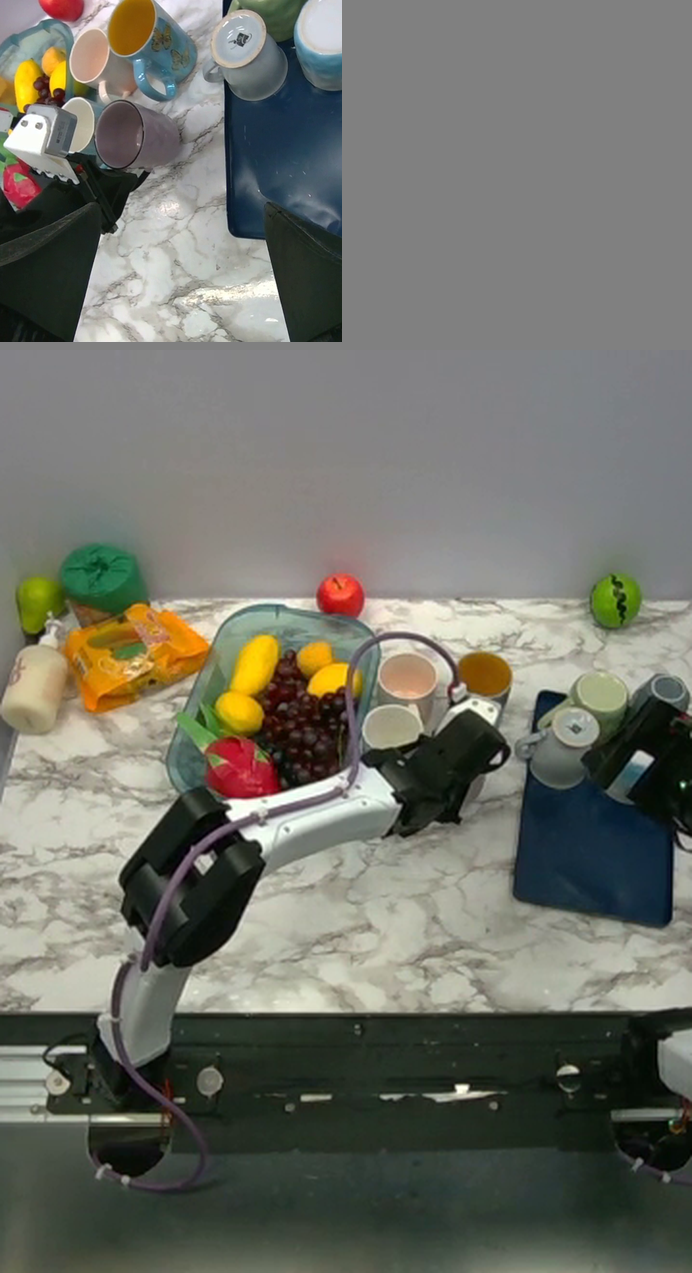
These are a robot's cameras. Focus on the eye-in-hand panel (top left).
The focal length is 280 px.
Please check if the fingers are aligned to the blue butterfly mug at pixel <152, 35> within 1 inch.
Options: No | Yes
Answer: No
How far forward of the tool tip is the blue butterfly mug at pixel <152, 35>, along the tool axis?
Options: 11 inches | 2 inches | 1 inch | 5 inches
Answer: 11 inches
